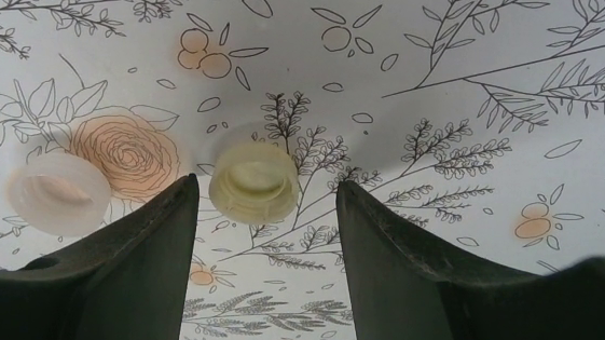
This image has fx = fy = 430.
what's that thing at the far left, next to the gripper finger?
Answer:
a whitish, round, hollow plastic-looking piece
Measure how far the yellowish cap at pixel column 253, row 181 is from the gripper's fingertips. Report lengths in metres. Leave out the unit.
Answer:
0.007
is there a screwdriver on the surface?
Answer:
No, none in view.
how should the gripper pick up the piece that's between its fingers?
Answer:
Center the fingers on its outer wall and close gently so it doesn't get squashed or tipped.
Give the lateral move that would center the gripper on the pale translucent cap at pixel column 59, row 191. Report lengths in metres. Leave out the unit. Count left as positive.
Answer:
0.075
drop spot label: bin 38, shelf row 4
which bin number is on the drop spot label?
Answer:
The label says bin 38.
